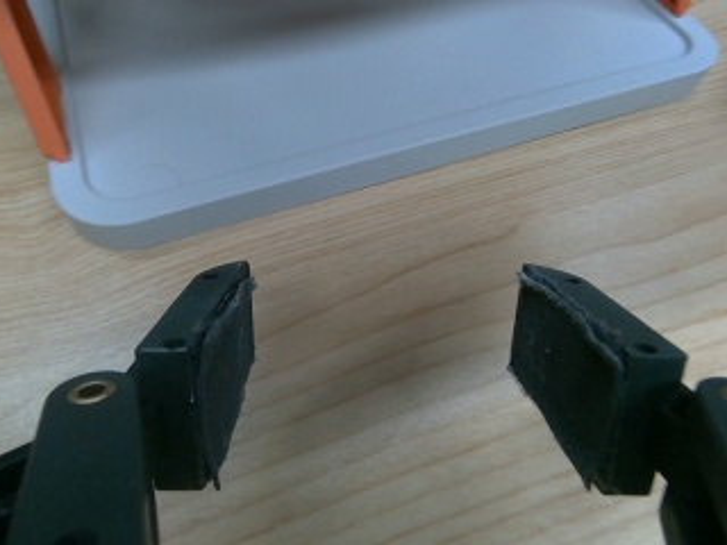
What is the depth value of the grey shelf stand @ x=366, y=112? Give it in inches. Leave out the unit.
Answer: 6.6
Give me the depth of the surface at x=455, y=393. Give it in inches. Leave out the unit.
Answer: 5.1
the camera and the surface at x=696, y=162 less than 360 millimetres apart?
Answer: Yes.
